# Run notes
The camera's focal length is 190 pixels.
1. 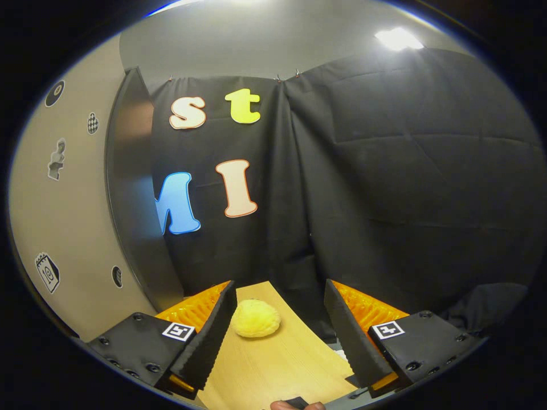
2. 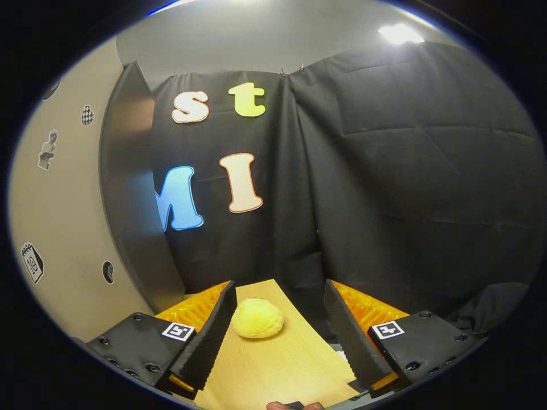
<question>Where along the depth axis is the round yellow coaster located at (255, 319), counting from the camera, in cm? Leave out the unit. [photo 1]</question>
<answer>46.1</answer>
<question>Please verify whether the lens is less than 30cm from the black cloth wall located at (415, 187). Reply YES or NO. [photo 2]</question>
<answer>NO</answer>
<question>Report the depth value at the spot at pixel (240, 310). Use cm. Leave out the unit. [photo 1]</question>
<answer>50.0</answer>
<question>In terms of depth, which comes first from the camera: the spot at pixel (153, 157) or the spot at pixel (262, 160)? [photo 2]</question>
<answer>spot at pixel (153, 157)</answer>
